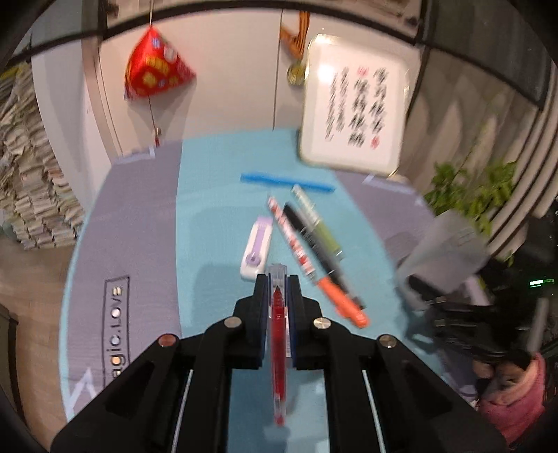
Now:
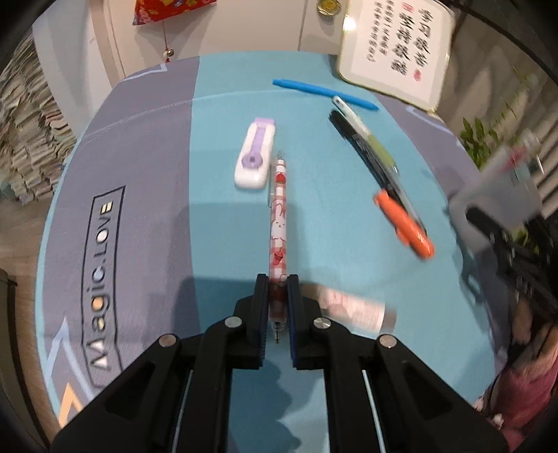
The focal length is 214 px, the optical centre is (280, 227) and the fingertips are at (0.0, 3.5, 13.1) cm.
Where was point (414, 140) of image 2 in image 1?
[367, 214]
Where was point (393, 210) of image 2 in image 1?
[333, 292]
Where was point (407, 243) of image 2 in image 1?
[347, 316]
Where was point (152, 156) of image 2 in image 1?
[148, 252]
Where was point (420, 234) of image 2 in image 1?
[356, 309]
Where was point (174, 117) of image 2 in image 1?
[164, 211]
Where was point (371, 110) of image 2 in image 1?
[329, 191]
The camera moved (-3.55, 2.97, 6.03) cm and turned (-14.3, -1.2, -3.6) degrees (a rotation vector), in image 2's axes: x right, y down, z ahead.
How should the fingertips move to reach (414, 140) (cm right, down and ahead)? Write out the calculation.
In image 1: (367, 214)
Lens distortion: too large to triangulate
Estimated depth ~ 21.8 cm
Right of the camera ~ 17.1 cm
Down from the camera ~ -11.1 cm
From the fingertips = (right, down, depth) - fingertips = (17.1, -11.1, 21.8) - (0.0, 3.5, 13.1) = (17.1, -14.6, 8.7) cm
Between the fingers? no
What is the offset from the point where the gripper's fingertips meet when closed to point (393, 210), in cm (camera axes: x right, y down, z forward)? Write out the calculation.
In image 1: (333, 292)
Lens distortion: too large to triangulate
Estimated depth ~ 15.2 cm
Right of the camera ~ 8.9 cm
Down from the camera ~ -1.3 cm
From the fingertips = (right, down, depth) - fingertips = (8.9, -1.3, 15.2) - (0.0, 3.5, 13.1) = (8.9, -4.8, 2.1) cm
Between the fingers? no
